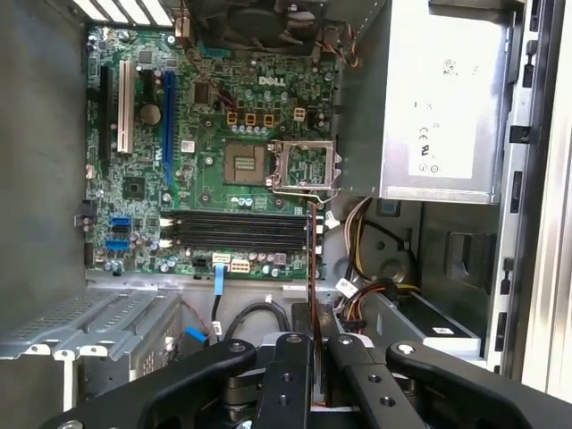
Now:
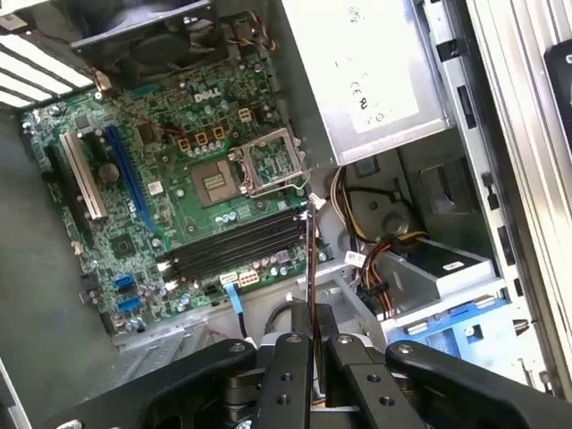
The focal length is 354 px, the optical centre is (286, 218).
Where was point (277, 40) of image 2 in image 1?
[362, 60]
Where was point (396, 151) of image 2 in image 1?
[423, 205]
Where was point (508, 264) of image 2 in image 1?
[496, 349]
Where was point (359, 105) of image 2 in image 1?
[420, 150]
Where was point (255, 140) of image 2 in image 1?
[298, 141]
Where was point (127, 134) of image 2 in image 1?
[182, 86]
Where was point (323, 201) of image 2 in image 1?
[337, 223]
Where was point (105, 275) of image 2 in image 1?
[106, 209]
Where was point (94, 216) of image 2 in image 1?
[119, 149]
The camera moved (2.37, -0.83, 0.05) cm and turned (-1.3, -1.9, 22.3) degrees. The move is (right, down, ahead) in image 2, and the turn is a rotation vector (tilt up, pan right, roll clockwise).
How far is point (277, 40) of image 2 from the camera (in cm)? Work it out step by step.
In image 1: (362, 60)
Lens distortion: small
Without the rotation = (362, 60) rotated by (1.3, 1.9, -22.3) degrees = (306, 30)
Shift in x = 306 - 277 = 29 px
Pixels from centre = 306 - 286 = 20 px
Depth = (focal length × move right - pixels from centre × move ahead) / shift = (354 × 2.37 - 20 × 0.05) / 29 = (838.98 - 1) / 29 = 837.98 / 29 = 28.9 cm
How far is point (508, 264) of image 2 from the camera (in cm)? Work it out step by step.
In image 1: (496, 349)
Lens distortion: small
Without the rotation = (496, 349) rotated by (1.3, 1.9, -22.3) degrees = (544, 250)
Shift in x = 544 - 508 = 36 px
Pixels from centre = 544 - 286 = 258 px
Depth = (focal length × move right - pixels from centre × move ahead) / shift = (354 × 2.37 - 258 × 0.05) / 36 = (838.98 - 12.9) / 36 = 826.08 / 36 = 22.9 cm
